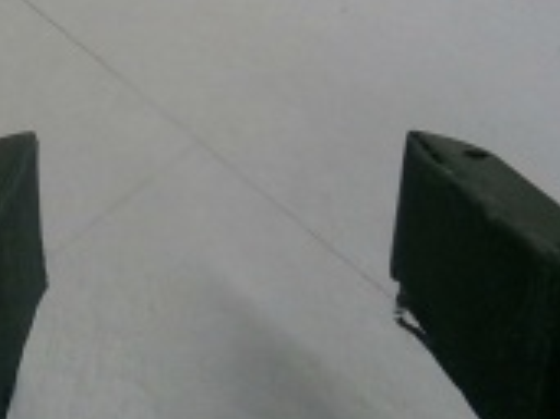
The depth of the spot at pixel (50,116) is seven inches.
The spot at pixel (135,152) sits seven inches from the camera.
The camera sees the spot at pixel (312,358) at a depth of six inches.
Looking through the camera, the spot at pixel (18,410) is about five inches away.
Along the camera's viewing axis, the spot at pixel (309,1) is eight inches out.
A straight line from the spot at pixel (47,76) to the spot at pixel (309,1) would be three inches long.
Relative to the camera, the spot at pixel (361,139) sits at a depth of seven inches.
